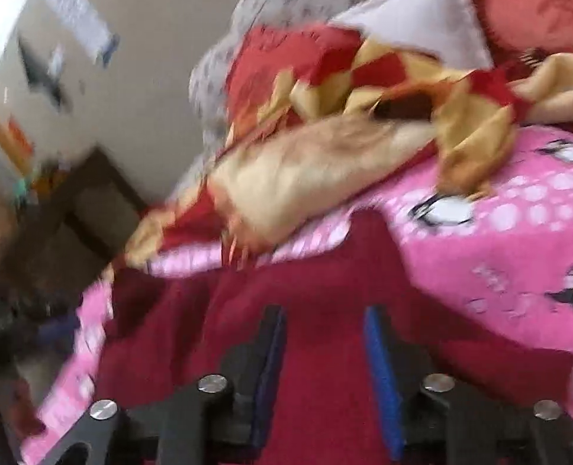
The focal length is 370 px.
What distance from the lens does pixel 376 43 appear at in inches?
15.67

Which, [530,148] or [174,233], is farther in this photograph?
[174,233]

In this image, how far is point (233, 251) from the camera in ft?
1.141

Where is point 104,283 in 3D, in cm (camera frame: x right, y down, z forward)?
(-34.6, 9.6, 62.4)

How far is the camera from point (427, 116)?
11.44 inches

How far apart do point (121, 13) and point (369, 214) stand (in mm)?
1454

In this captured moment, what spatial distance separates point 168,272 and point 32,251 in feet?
4.673

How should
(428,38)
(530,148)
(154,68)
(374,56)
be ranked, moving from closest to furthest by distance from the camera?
1. (530,148)
2. (374,56)
3. (428,38)
4. (154,68)

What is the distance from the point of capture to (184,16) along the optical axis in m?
1.126

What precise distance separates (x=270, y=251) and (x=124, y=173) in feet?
5.819

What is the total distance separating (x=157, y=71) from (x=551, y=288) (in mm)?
1519

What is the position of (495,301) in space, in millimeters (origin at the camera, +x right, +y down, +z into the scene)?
(118, 41, 181)

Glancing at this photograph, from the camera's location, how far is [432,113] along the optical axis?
28.4cm

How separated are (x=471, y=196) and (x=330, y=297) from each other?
12.1cm

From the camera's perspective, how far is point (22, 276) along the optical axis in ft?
4.379

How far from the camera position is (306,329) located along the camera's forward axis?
0.229 metres

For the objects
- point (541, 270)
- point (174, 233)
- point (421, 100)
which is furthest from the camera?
point (174, 233)

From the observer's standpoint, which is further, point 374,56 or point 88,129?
point 88,129

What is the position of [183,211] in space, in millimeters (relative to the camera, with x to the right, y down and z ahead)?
(-135, -27, 466)

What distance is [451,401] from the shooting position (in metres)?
0.066

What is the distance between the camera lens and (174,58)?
126.3 cm

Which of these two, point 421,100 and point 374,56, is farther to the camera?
point 374,56

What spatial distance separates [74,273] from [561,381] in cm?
272.8
